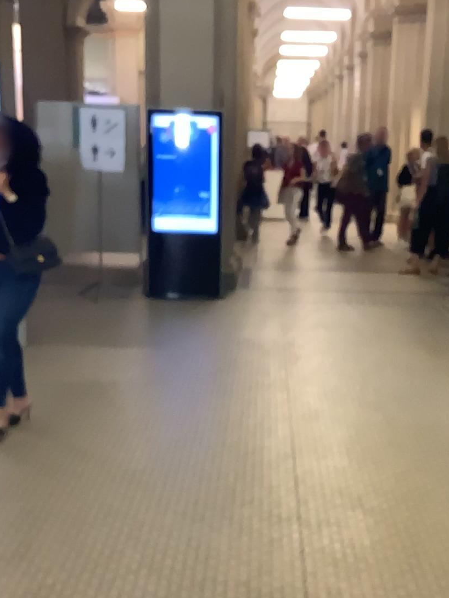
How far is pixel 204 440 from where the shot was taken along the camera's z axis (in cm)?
449

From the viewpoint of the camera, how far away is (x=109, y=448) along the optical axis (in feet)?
14.3

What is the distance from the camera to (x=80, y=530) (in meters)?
3.45

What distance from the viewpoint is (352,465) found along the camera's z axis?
4160 millimetres

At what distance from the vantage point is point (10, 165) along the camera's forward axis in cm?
450

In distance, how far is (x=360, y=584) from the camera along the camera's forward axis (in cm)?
303
